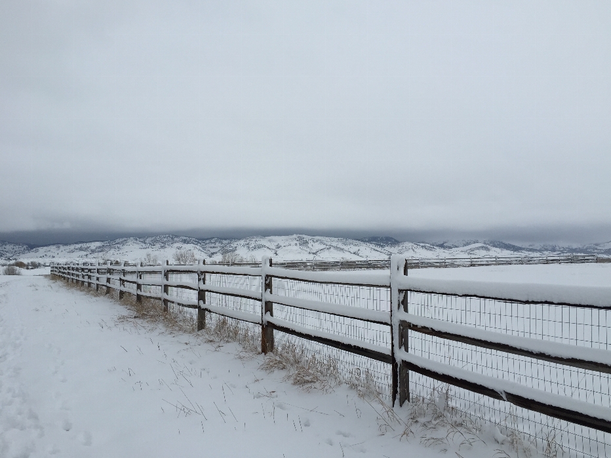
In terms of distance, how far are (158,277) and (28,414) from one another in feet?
109

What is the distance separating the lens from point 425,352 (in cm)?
659

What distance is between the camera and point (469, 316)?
11095 mm

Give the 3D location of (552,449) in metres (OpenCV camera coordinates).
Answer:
(2.22, 1.98, 3.23)

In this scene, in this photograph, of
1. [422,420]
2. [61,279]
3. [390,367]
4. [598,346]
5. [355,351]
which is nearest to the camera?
[422,420]

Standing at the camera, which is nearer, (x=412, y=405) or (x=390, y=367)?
(x=412, y=405)

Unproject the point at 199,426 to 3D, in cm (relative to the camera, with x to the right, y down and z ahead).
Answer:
(-115, 214, 388)

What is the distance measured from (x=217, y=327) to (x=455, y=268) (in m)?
30.0

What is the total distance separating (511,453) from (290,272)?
3675 millimetres

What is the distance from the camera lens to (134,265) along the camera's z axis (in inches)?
536

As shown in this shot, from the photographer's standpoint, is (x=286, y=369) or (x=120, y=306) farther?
(x=120, y=306)

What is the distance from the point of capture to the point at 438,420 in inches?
147

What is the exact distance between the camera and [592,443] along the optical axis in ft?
11.6

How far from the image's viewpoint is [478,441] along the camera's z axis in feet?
11.0

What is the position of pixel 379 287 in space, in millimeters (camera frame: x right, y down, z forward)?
(936, 746, 4556)

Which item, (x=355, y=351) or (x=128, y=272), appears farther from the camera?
(x=128, y=272)

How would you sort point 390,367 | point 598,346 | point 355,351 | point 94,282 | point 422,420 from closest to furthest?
point 422,420 < point 355,351 < point 390,367 < point 598,346 < point 94,282

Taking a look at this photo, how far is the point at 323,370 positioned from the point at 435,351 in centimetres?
280

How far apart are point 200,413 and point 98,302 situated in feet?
39.3

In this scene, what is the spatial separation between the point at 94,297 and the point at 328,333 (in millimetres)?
14321

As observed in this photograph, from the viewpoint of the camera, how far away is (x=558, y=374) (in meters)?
5.83

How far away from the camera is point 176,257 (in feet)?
164

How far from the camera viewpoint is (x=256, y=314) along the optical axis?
21.5ft
